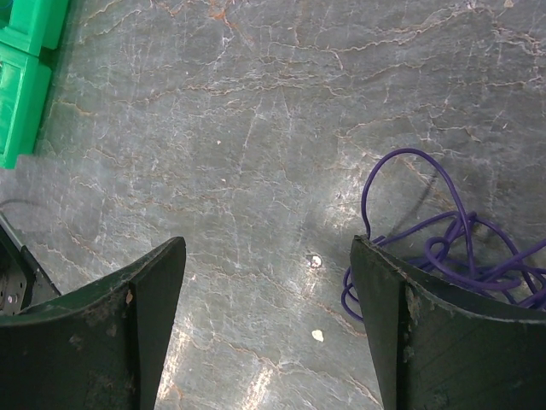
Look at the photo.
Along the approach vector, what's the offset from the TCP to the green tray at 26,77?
22.2 cm

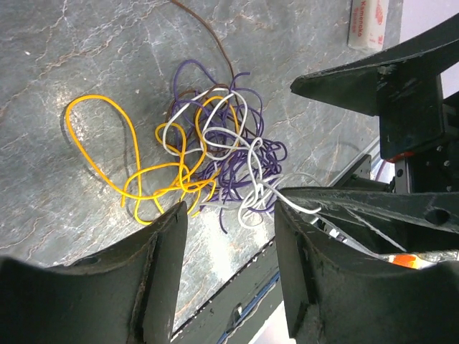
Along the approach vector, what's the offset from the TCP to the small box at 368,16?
31.8 cm

